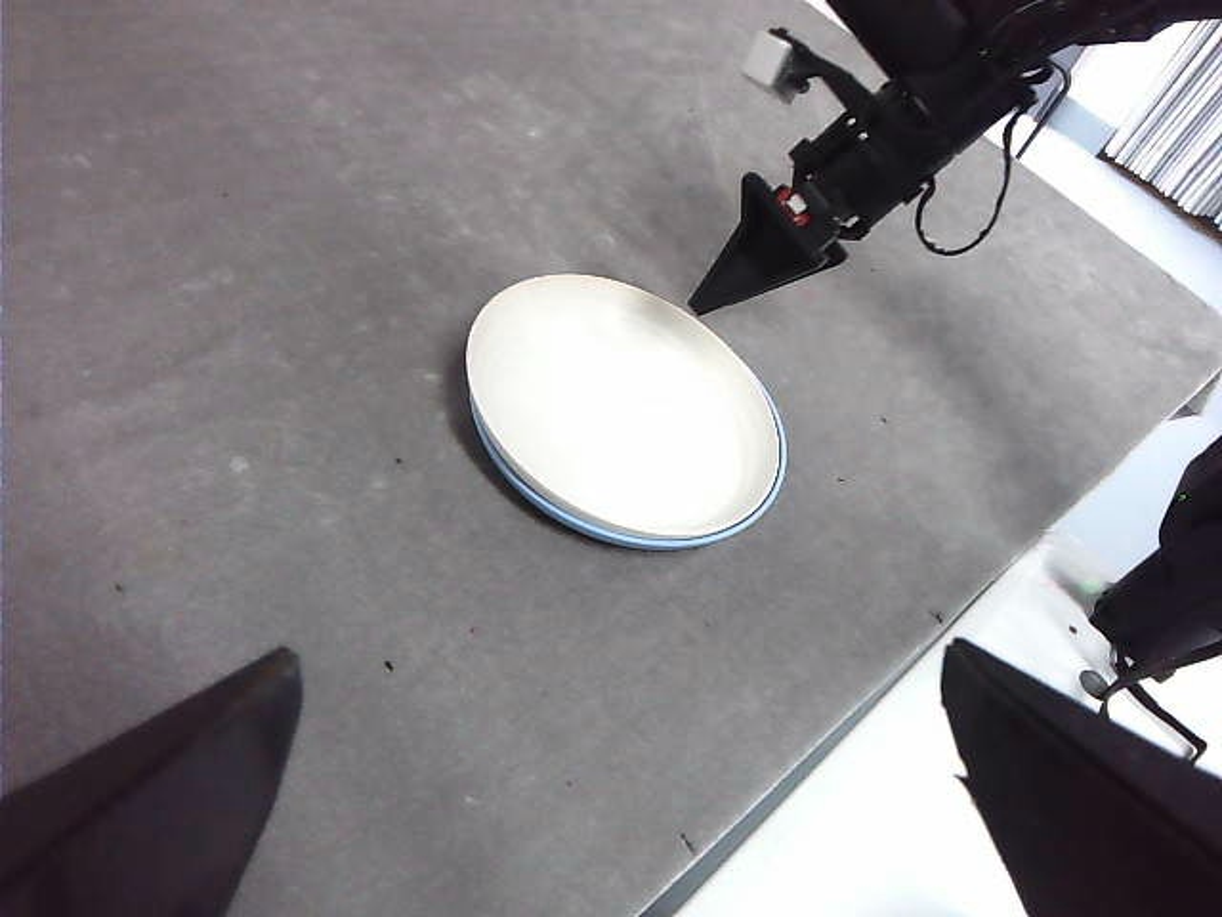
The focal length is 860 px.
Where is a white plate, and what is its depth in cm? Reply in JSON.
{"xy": [617, 405], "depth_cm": 54.0}
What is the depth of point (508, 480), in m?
0.476
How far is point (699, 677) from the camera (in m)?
0.452
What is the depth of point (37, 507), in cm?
40.4
